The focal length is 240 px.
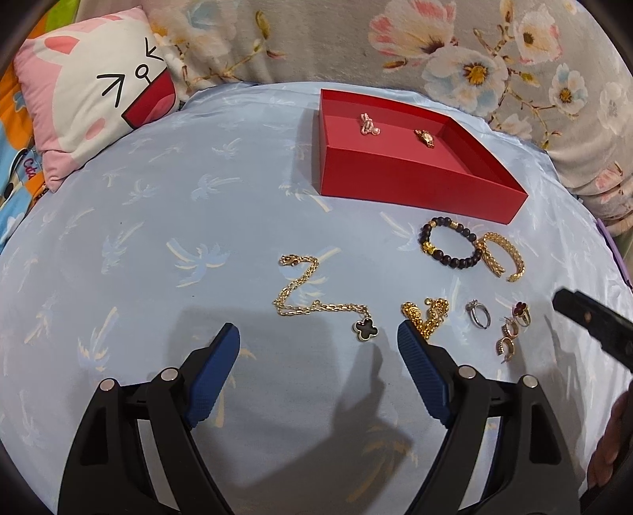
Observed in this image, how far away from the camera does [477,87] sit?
0.377 m

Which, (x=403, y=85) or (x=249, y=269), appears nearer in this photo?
(x=249, y=269)

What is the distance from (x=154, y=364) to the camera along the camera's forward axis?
4.14 inches

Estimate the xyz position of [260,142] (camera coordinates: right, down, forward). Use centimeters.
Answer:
(-7.1, -14.6, 27.9)

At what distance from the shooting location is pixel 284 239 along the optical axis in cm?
17.6

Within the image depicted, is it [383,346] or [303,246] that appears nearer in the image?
[383,346]

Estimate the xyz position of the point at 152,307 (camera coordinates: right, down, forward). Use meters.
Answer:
(-0.104, 0.032, 0.127)

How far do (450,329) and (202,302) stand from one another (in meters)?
0.161

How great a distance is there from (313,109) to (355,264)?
328mm

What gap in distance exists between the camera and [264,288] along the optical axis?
148 millimetres

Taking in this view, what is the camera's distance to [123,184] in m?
0.205

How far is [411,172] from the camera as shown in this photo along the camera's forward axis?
19.1cm

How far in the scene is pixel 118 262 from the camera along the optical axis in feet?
0.468

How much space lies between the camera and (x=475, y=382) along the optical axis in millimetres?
61

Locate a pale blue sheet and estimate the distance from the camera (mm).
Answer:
[158, 238], 163 mm

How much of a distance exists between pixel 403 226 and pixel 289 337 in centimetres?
13.6

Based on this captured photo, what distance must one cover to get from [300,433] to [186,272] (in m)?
0.121

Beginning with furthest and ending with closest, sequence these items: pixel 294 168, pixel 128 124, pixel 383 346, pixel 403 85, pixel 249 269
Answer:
pixel 403 85
pixel 128 124
pixel 294 168
pixel 249 269
pixel 383 346
